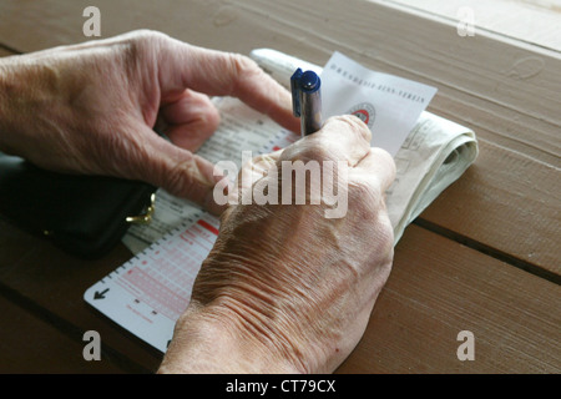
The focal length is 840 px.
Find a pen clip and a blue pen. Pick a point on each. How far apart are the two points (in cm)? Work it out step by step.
Pen clip: pixel (296, 91), depth ≈ 42.7 cm
Blue pen: pixel (307, 100), depth ≈ 43.0 cm
Offset in the image plane ≈ 0.7 cm
Depth offset = 43.0 − 42.7 = 0.3 cm
Total distance = √(offset in the image plane² + depth offset²) = √(0.7² + 0.3²) = 0.8 cm
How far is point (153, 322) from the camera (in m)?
0.476
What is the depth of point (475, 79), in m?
0.558
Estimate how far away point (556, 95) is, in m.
0.538
